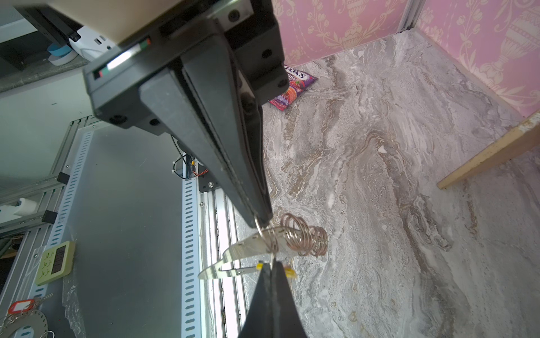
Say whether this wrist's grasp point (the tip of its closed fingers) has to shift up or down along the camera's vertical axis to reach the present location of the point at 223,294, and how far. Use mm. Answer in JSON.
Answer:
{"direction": "down", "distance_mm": 195}

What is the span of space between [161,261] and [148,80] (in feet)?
1.53

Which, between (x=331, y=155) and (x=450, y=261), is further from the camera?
(x=331, y=155)

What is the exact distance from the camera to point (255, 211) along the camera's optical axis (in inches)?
3.56

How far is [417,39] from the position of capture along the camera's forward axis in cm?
62.5

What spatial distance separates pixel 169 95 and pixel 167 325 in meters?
0.46

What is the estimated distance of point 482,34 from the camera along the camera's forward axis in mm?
499

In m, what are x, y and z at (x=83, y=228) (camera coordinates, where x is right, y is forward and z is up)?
(-0.499, 0.502, -0.159)

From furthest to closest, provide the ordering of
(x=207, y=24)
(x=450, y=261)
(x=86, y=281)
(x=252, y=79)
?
(x=86, y=281) > (x=450, y=261) > (x=252, y=79) > (x=207, y=24)

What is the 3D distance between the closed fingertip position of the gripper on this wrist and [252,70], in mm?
110

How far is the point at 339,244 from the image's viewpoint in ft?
1.27

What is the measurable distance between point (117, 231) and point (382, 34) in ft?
3.42

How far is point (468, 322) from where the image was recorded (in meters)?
0.30

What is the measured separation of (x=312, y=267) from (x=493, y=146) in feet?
1.12

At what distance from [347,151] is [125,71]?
0.47 meters

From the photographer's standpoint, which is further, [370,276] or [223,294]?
[223,294]

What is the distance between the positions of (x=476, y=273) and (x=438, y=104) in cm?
37.5

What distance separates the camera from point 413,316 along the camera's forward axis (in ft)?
1.05

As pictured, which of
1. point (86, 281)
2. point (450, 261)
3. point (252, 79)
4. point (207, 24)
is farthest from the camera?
point (86, 281)

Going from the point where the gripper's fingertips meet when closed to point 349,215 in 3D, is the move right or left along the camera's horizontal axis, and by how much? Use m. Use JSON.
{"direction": "right", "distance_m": 0.170}

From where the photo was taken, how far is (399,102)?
1.713 ft

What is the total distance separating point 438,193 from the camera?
0.40 m

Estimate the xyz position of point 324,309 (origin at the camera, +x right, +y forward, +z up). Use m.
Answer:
(0.095, 0.343, -0.246)

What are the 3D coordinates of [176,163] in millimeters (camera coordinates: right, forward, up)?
(-278, 552, 3)

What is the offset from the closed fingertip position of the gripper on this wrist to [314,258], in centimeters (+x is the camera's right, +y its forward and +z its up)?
(8.8, 28.9, -12.8)

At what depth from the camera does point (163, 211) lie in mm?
489

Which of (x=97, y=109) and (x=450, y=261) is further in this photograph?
(x=450, y=261)
